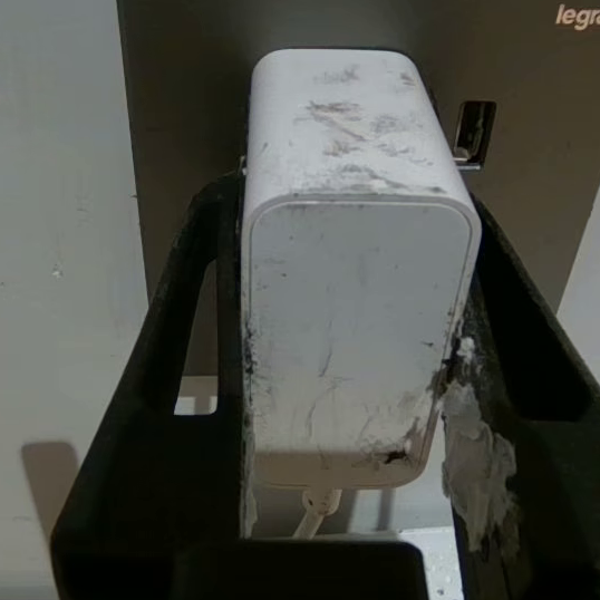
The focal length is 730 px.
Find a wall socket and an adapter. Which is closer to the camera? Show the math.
Wall socket: at (528, 75), depth ≈ 12.0 cm
Adapter: at (358, 263), depth ≈ 9.0 cm
Compare the depths: 9.0 < 12.0
Answer: adapter
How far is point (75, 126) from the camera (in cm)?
13.5
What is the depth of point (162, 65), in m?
0.12
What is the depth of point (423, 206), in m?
0.09
